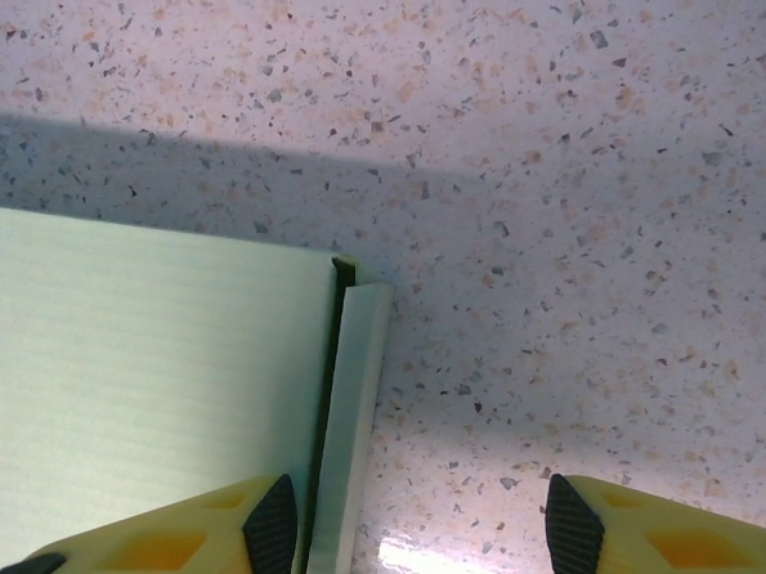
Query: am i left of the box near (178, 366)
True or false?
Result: false
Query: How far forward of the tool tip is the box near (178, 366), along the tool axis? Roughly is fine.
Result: approx. 2 cm
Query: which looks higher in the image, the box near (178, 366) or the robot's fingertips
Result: the box near (178, 366)
